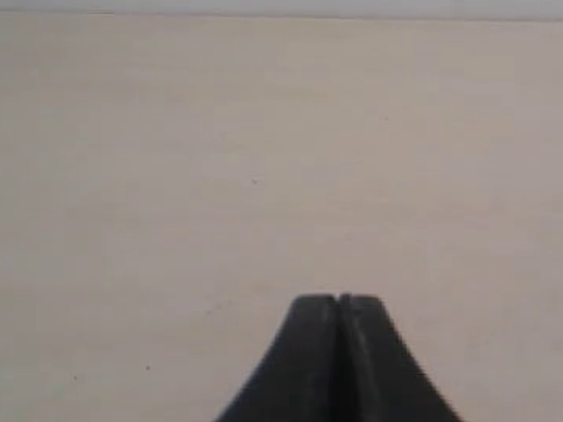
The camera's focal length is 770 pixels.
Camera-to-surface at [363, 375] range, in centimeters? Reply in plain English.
The depth is 9.2 centimetres.
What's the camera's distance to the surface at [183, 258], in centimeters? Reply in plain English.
41.2 centimetres, roughly.
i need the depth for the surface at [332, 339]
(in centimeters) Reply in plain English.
Close to 10.1 centimetres.
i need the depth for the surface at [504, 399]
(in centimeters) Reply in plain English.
Maybe 34.3 centimetres.
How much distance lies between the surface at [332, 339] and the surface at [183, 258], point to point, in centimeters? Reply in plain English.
31.6 centimetres
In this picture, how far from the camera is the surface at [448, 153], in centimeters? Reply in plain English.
49.3 centimetres or so.
